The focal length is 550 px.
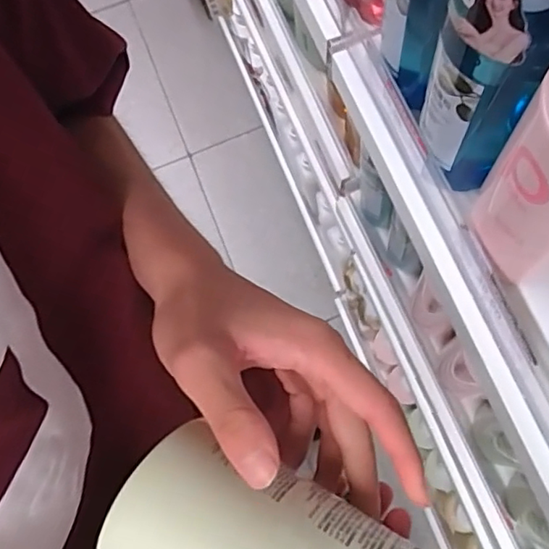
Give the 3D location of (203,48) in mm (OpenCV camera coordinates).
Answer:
(-203, -681, 1675)

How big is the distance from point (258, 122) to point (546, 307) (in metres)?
1.225

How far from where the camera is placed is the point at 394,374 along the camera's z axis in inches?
43.34

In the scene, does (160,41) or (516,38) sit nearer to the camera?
(516,38)

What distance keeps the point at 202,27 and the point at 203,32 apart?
25 mm

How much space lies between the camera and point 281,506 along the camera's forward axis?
24.5cm

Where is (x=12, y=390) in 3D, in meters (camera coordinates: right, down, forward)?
(-0.109, 0.048, 0.262)

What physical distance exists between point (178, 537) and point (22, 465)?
78mm

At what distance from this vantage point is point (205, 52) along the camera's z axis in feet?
5.484

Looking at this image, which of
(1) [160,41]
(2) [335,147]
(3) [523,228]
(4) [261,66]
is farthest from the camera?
(1) [160,41]

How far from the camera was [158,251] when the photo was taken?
30.1 cm

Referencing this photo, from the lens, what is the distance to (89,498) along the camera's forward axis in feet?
1.104

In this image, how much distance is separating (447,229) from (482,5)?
0.183 m

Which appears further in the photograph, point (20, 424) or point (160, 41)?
point (160, 41)

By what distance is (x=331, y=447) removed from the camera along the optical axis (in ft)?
0.967

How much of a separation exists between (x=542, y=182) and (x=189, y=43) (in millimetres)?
1634

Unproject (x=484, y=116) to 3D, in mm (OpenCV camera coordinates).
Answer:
(138, -103, 342)

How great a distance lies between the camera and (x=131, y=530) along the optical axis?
0.858 feet

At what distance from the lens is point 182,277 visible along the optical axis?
0.286 metres

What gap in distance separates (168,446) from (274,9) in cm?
73.5

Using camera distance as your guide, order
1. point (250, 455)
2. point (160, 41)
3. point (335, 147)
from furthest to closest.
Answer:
point (160, 41) → point (335, 147) → point (250, 455)

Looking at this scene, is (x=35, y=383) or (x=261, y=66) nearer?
(x=35, y=383)

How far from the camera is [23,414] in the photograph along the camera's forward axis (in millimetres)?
269
